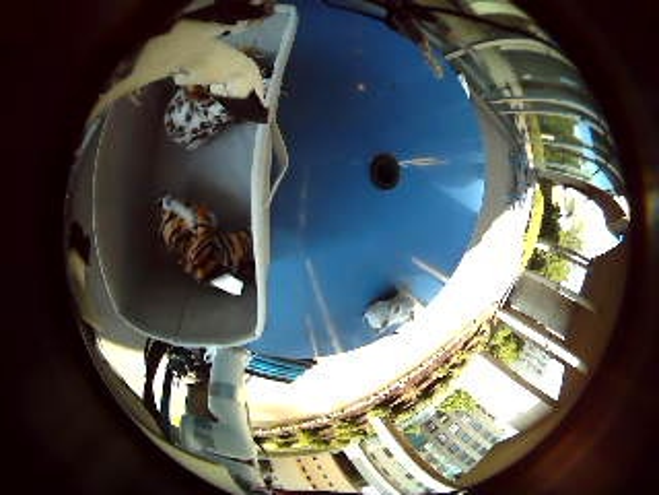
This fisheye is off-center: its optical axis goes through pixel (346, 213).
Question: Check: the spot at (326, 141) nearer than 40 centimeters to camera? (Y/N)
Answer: Y

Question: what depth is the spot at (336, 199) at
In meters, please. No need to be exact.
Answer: 0.28 meters

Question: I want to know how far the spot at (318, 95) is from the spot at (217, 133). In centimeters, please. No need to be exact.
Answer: 18 centimeters

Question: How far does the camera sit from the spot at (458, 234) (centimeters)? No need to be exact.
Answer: 48 centimeters

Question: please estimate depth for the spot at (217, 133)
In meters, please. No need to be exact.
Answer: 0.16 meters

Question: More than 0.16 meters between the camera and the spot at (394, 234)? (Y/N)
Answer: Y

